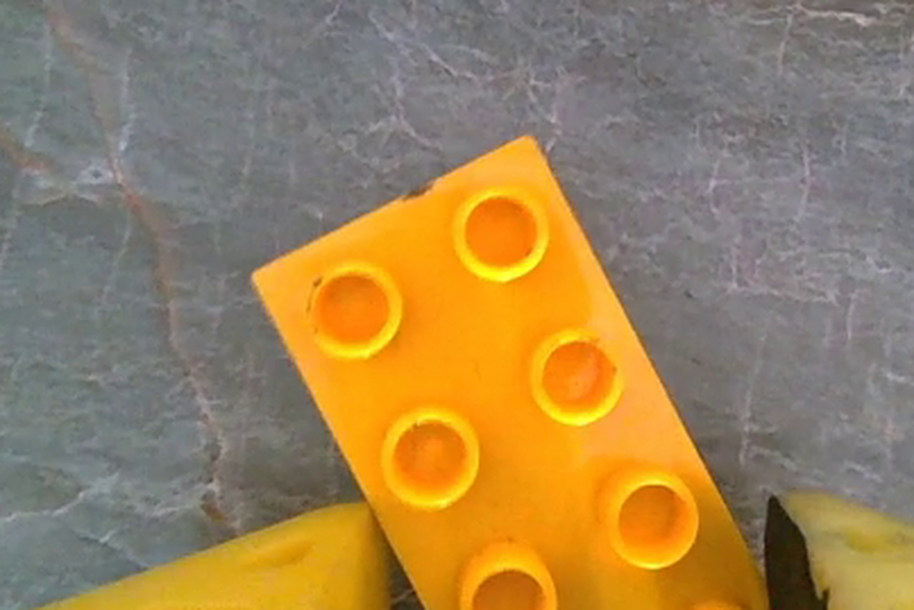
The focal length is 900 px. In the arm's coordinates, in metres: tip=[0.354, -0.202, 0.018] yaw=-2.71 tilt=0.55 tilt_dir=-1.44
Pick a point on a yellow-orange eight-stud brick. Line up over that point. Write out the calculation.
Yellow-orange eight-stud brick: at (509, 420)
Spot straight below the gripper: (587, 545)
Gap right in the picture ≈ -0.009 m
Gap up in the picture ≈ 0.015 m
Picture right, in the arm's axes = (cos(yaw), sin(yaw)) = (cos(-2.71), sin(-2.71)) = (-0.908, -0.418)
Picture up, in the arm's axes = (-sin(yaw), cos(yaw)) = (0.418, -0.908)
Move = gap right · picture right + gap up · picture up = -0.009 · (-0.908, -0.418) + 0.015 · (0.418, -0.908) = (0.014, -0.010) m
New position = tip + move = (0.354, -0.202) + (0.014, -0.010) = (0.368, -0.212) m
Distance to move = √(0.014² + (-0.010)²) = 0.017 m
Lined up before the move (within 0.02 m)? 0.017 < 0.02, so yes
